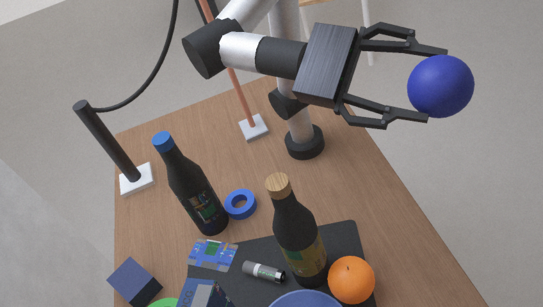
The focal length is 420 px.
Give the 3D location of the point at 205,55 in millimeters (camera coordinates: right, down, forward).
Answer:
(-80, -119, 511)

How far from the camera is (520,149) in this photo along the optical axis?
5.762 ft

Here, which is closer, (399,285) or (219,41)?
(219,41)

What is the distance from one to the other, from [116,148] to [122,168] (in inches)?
2.05

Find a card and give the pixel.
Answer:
(212, 254)

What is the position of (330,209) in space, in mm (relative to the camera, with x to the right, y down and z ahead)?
(106, 100, 754)

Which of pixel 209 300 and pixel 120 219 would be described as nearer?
pixel 209 300

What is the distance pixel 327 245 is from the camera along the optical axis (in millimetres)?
702

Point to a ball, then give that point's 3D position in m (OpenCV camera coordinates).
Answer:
(440, 86), at (0.162, -0.065, 0.406)

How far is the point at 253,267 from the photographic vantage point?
0.686 m

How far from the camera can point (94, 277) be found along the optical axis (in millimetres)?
1278

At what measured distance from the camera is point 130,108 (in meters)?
2.728

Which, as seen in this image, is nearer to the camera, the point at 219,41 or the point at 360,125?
the point at 360,125

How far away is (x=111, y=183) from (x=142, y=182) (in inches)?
58.63

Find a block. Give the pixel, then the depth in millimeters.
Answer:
[134, 283], 706 millimeters

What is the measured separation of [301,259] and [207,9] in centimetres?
45.1

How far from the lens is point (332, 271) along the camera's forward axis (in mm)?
609

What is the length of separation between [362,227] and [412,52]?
349 millimetres

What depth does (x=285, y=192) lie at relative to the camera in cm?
51.3

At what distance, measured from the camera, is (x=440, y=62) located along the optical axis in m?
0.412
